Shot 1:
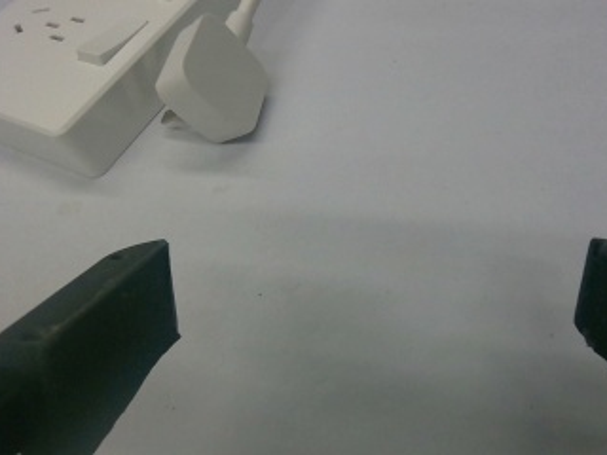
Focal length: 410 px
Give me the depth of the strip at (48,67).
Measured from the camera, the strip at (48,67) is 170 millimetres away.

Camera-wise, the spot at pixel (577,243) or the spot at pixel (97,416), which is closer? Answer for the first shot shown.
The spot at pixel (577,243) and the spot at pixel (97,416) differ in depth, and the closer of them is the spot at pixel (97,416).

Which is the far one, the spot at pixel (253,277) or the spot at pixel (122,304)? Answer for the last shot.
Looking at the spot at pixel (253,277) and the spot at pixel (122,304), the one further back is the spot at pixel (253,277).

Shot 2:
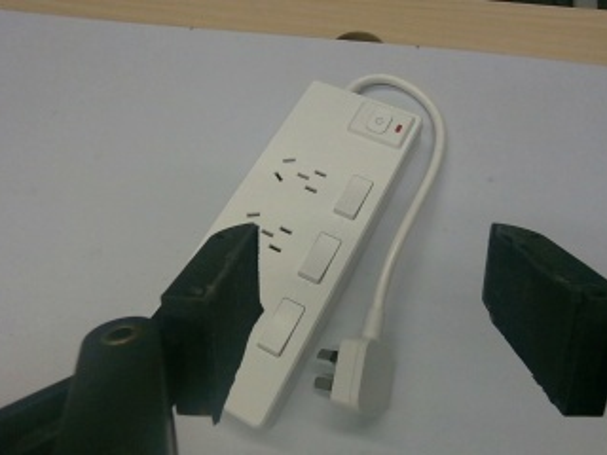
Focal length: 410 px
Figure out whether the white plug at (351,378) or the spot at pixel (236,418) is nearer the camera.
Looking at the spot at pixel (236,418) and the white plug at (351,378), the camera sits closer to the white plug at (351,378).

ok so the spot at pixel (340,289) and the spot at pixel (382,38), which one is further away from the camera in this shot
Ranking the spot at pixel (340,289) and the spot at pixel (382,38) by depth, the farther comes out as the spot at pixel (382,38).

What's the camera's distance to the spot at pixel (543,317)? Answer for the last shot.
The camera is separated from the spot at pixel (543,317) by 75 millimetres.

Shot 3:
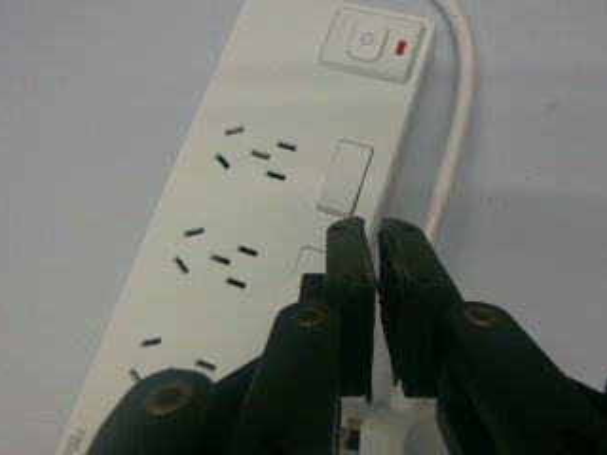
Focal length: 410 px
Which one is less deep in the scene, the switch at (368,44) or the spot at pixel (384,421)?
Weighing the switch at (368,44) against the spot at pixel (384,421) for camera distance, the nearer is the spot at pixel (384,421).

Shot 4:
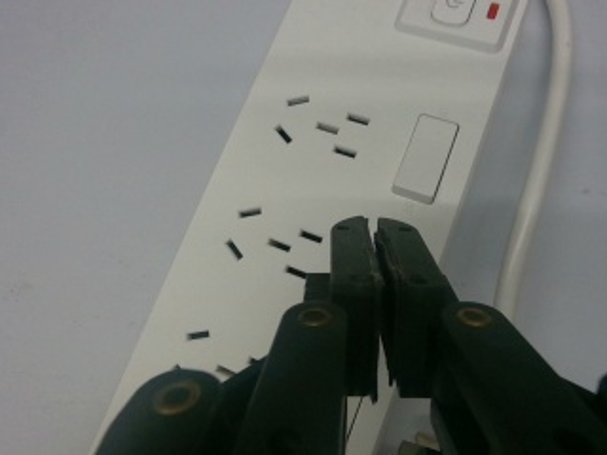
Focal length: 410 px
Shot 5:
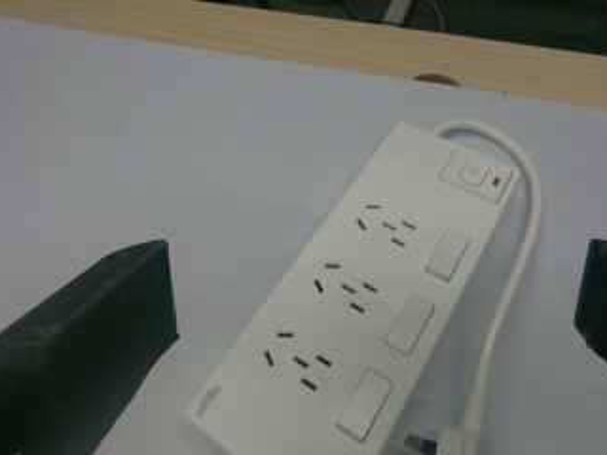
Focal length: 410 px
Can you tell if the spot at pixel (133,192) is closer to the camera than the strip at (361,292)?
Nope

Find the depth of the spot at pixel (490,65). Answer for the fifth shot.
The picture puts the spot at pixel (490,65) at a depth of 348 millimetres.

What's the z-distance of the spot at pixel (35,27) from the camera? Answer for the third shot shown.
Relative to the camera, the spot at pixel (35,27) sits at a depth of 236 millimetres.

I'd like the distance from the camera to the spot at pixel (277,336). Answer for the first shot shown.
Looking through the camera, the spot at pixel (277,336) is about 124 millimetres away.

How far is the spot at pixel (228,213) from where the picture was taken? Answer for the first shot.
Seen from the camera, the spot at pixel (228,213) lies at a depth of 151 millimetres.

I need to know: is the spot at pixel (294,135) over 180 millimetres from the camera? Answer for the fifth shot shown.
Yep

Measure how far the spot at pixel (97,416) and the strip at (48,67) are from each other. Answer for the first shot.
The spot at pixel (97,416) and the strip at (48,67) sit about 155 millimetres from each other.

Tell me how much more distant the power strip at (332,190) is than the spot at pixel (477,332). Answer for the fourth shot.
Behind the spot at pixel (477,332), at a greater camera distance, sits the power strip at (332,190), by 74 millimetres.

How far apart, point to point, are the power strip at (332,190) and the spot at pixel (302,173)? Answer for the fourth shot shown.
The power strip at (332,190) and the spot at pixel (302,173) sit about 12 millimetres from each other.

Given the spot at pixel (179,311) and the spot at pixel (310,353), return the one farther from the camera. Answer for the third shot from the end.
Of the spot at pixel (179,311) and the spot at pixel (310,353), the one farther from the camera is the spot at pixel (179,311).

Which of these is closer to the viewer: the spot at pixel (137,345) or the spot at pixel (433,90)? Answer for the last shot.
Of the spot at pixel (433,90) and the spot at pixel (137,345), the one nearer the lens is the spot at pixel (137,345).

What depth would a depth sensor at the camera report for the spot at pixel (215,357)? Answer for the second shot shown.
The spot at pixel (215,357) appears at a camera distance of 73 millimetres.

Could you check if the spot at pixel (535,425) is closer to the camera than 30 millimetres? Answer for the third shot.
Nope

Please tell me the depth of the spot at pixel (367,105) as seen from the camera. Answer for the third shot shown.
The depth of the spot at pixel (367,105) is 161 millimetres.

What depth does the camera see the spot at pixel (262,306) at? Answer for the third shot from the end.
Relative to the camera, the spot at pixel (262,306) sits at a depth of 152 millimetres.

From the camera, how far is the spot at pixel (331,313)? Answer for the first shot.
From where the picture was taken, the spot at pixel (331,313) is about 125 millimetres away.

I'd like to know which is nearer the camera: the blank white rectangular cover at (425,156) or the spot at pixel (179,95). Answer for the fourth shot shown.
Comparing the blank white rectangular cover at (425,156) with the spot at pixel (179,95), the nearer to the camera is the blank white rectangular cover at (425,156).

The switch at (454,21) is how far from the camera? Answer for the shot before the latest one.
The switch at (454,21) sits 139 millimetres from the camera.

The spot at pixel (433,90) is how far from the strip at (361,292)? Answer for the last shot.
The actual distance between the strip at (361,292) and the spot at pixel (433,90) is close to 189 millimetres.

